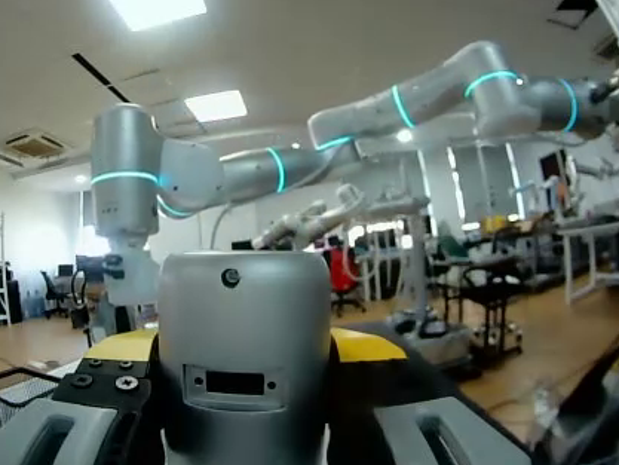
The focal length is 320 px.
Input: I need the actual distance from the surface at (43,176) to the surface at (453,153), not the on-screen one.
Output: about 7.21 metres
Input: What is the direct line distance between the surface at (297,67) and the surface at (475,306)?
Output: about 3.05 metres
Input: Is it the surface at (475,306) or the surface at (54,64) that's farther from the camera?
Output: the surface at (475,306)
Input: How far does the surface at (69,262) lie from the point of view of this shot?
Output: about 4.68 metres
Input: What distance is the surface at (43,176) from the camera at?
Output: about 3.71 metres
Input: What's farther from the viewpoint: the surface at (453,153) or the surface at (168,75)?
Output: the surface at (453,153)
